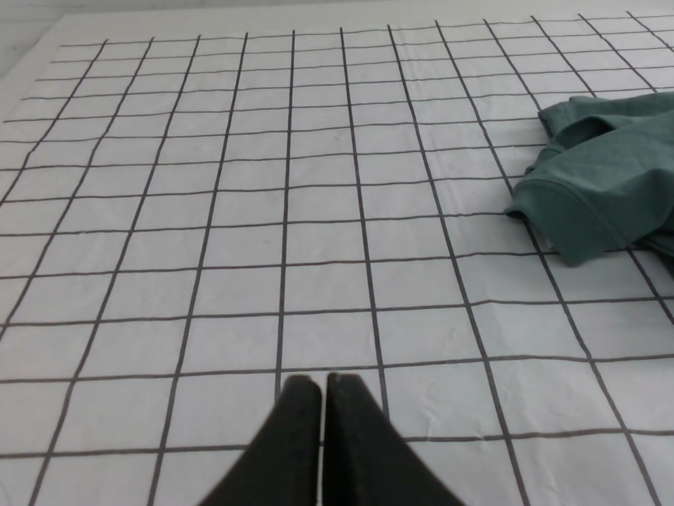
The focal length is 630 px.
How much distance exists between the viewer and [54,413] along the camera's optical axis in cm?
27.6

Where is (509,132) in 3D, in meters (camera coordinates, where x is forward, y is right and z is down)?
(0.467, 0.124, -0.087)

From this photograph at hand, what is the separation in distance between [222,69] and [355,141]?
180mm

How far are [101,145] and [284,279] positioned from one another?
21.4 centimetres

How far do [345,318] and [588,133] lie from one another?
21.4 cm

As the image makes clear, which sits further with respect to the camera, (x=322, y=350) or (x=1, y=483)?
(x=322, y=350)

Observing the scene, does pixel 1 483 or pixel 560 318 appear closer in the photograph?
pixel 1 483

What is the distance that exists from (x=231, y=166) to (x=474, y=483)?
10.73 inches

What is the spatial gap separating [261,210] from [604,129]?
8.81 inches

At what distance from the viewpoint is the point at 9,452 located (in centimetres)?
26.1

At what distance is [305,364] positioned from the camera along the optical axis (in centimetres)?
29.5

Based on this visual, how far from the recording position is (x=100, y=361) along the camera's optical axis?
0.30m

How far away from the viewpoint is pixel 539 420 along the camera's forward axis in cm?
27.0

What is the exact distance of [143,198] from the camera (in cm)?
41.0

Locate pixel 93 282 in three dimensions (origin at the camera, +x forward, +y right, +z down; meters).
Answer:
(0.345, -0.135, 0.016)

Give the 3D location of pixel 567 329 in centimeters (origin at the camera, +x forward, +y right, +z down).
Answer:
(31.1, 11.1, 3.7)

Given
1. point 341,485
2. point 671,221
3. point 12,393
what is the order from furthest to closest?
point 671,221
point 12,393
point 341,485

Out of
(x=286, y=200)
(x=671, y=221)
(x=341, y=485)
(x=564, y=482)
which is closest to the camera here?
(x=341, y=485)

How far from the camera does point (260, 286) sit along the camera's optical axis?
0.34m

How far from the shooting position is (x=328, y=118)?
1.606 feet

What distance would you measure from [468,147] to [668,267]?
6.21 inches

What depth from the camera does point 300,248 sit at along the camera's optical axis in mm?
363

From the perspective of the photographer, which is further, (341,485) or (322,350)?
(322,350)
